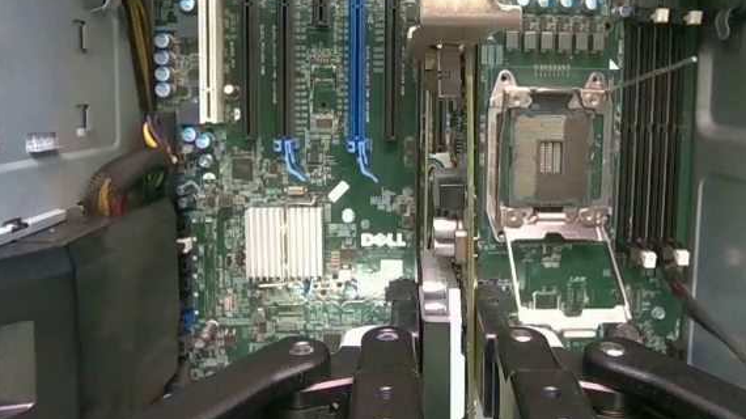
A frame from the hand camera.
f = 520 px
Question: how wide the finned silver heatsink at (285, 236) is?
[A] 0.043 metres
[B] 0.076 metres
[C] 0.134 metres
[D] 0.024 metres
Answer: A

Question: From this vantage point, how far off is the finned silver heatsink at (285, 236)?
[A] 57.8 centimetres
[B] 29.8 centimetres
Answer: B

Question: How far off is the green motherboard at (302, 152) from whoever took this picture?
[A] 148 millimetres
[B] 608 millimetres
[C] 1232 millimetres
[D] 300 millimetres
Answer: D

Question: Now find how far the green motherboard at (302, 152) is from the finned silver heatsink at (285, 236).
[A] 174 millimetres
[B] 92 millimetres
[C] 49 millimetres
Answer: C

